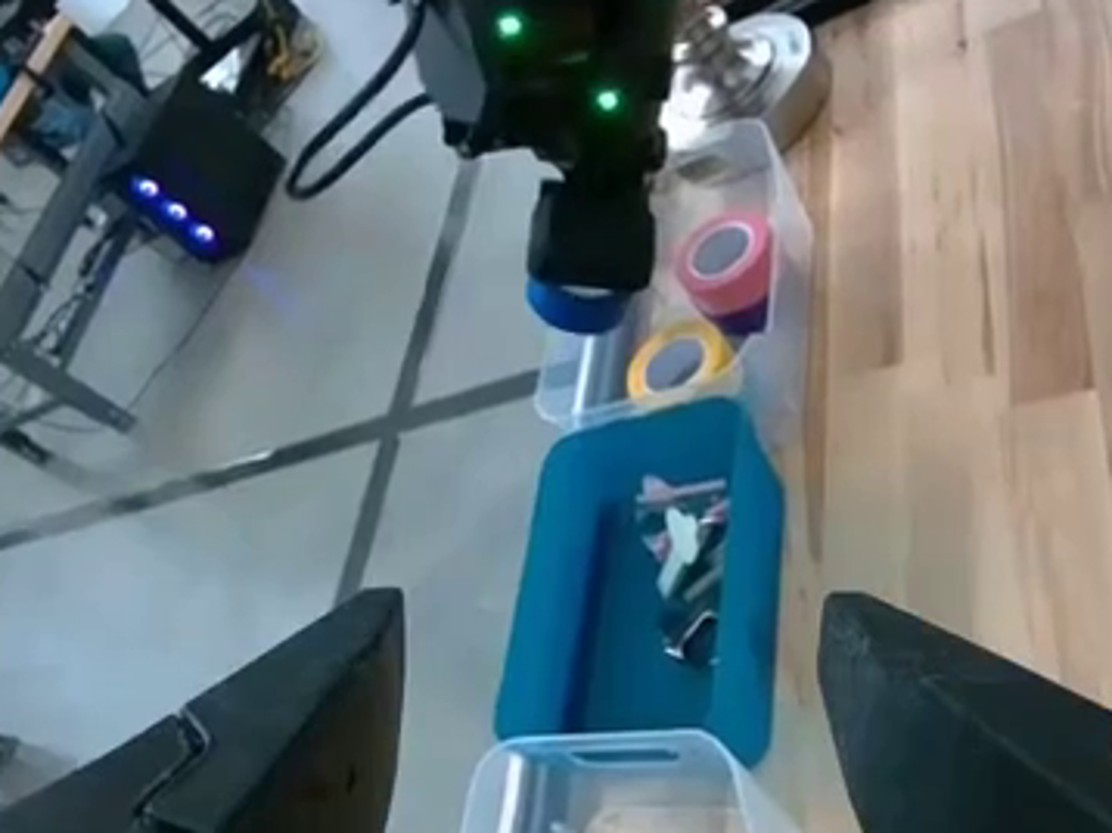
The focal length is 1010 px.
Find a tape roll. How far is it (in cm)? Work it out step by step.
Pixel: (688, 352)
Edges: (629, 371), (725, 342)
Size in the image = √((725 - 629)² + (371 - 342)²) = 100 px
Physical size ≈ 6.0 cm
Distance from the camera = focal length × physical size / size in the image = 1010 × 6.0 / 100 = 60.6 cm
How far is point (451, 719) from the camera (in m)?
1.849
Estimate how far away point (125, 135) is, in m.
3.521
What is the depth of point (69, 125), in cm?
363.4
